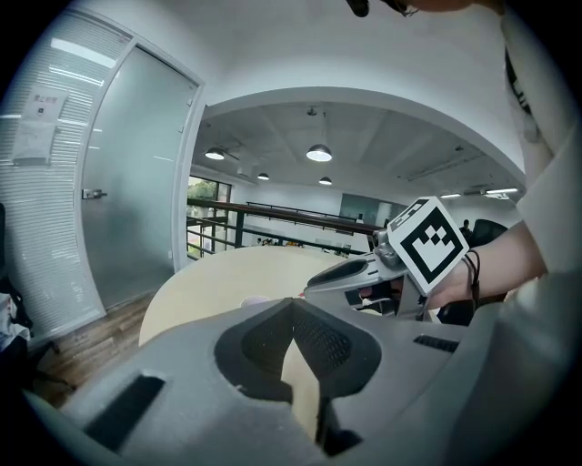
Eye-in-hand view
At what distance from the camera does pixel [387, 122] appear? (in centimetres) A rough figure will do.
263 cm
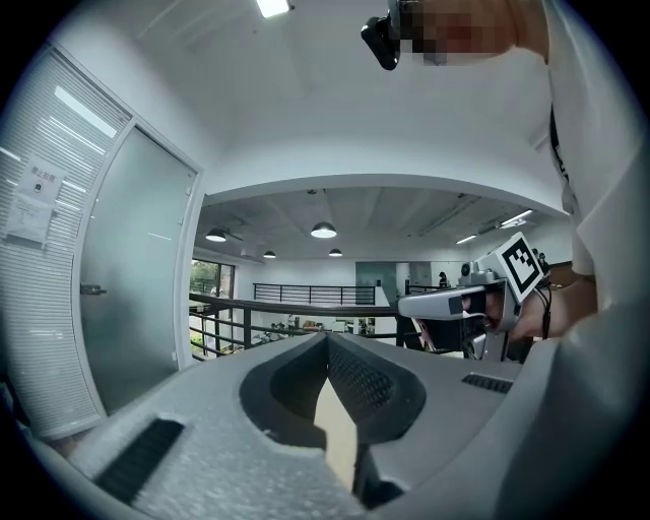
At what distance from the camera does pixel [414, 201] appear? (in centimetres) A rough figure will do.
439 cm
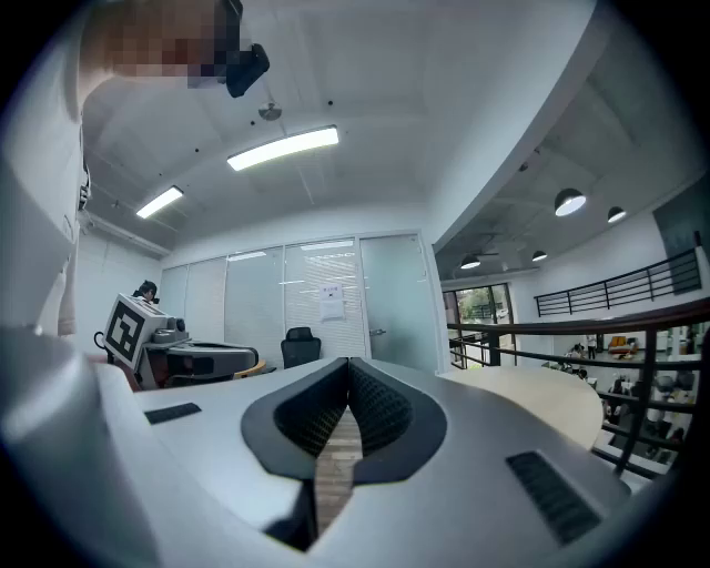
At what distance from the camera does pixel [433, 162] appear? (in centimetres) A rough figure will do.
191 cm
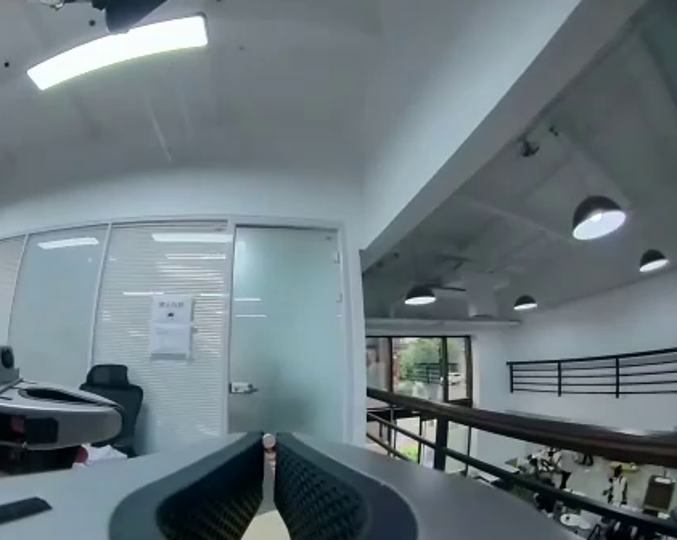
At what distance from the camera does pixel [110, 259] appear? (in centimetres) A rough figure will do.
151 cm
